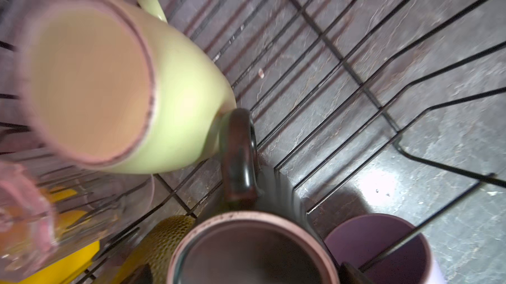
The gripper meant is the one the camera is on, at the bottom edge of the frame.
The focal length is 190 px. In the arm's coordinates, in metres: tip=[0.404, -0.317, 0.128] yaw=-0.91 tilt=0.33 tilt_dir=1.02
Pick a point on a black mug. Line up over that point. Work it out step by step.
Black mug: pixel (254, 276)
Where the gripper would land: (244, 272)
Gap right in the picture ≈ 0.005 m
Gap up in the picture ≈ 0.005 m (measured parallel to the ground, though from here the point appears below the landing spot)
Picture right, in the arm's axes = (cos(yaw), sin(yaw)) = (cos(-0.91), sin(-0.91)) = (0.614, -0.790)
Picture up, in the arm's axes = (-sin(yaw), cos(yaw)) = (0.790, 0.614)
Move = gap right × picture right + gap up × picture up = 0.005 × (0.614, -0.790) + 0.005 × (0.790, 0.614) = (0.007, -0.001) m
New position = tip + move = (0.404, -0.317) + (0.007, -0.001) = (0.411, -0.318) m
Distance to move = √(0.007² + (-0.001)²) = 0.007 m
Lined up to begin with (within 0.02 m)? 0.007 < 0.02, so yes
